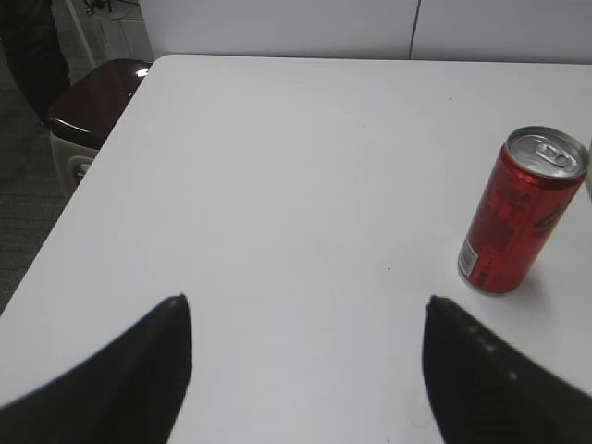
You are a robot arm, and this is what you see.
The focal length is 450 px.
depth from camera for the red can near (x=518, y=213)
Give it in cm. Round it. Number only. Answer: 33
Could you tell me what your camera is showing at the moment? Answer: A red drink can stands on the right side of a mostly empty white table, with two dark gripper fingers at the bottom and a dark brown seat in the background at the upper left.
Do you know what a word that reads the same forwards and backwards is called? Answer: A palindrome
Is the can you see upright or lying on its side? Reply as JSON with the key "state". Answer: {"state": "upright"}
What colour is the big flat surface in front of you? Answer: White
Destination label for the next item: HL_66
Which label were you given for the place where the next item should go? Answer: The next item should go to the place labelled HL_66.
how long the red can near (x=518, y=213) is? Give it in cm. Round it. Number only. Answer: 14
